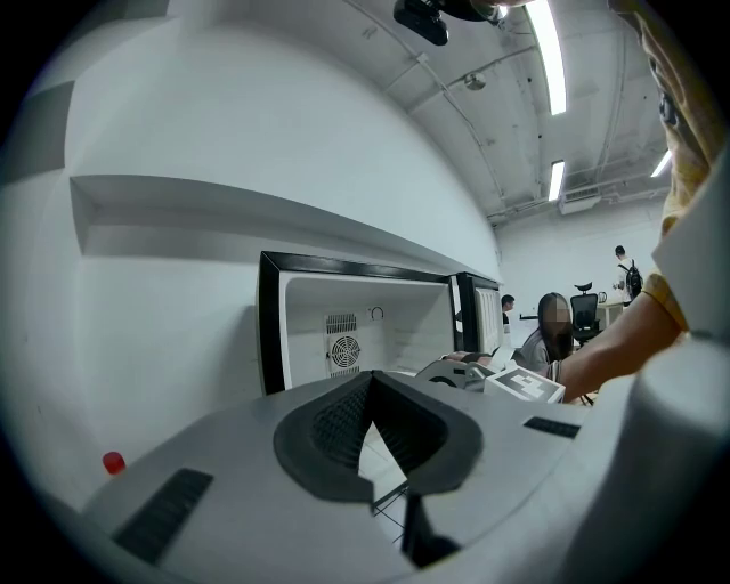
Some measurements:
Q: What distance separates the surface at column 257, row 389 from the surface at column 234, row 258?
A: 0.383 m.
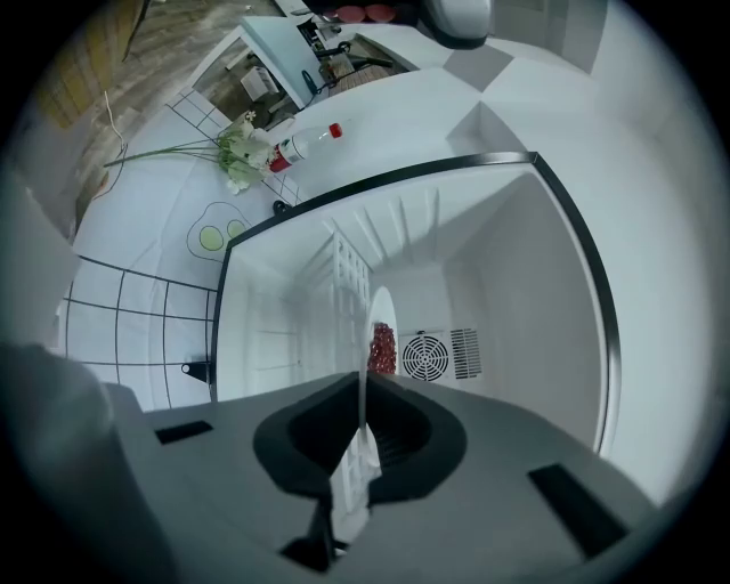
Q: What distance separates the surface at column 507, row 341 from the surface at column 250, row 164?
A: 0.527 m.
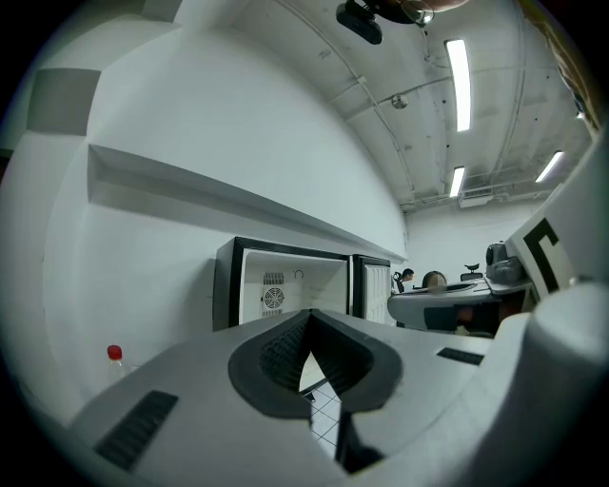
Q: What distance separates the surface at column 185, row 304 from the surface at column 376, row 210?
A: 1.948 m.
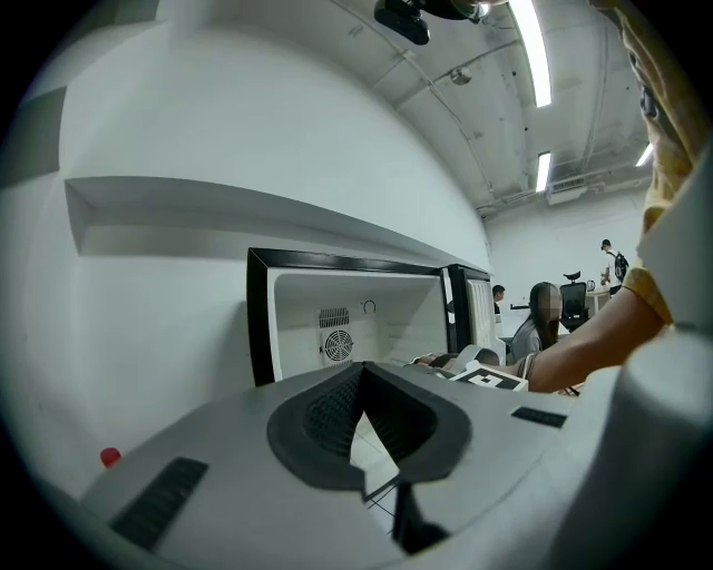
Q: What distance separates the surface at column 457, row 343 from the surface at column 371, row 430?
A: 0.319 m.
